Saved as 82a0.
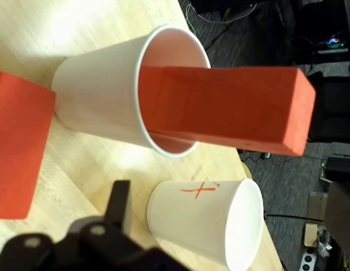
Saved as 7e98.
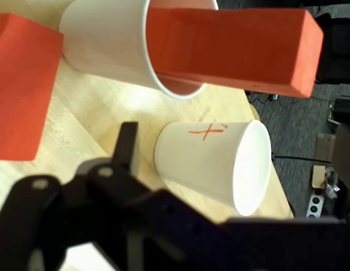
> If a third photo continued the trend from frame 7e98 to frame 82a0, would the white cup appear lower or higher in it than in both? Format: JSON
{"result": "lower"}
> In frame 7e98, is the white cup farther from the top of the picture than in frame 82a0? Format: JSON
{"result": "no"}
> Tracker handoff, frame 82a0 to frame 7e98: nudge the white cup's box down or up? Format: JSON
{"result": "up"}
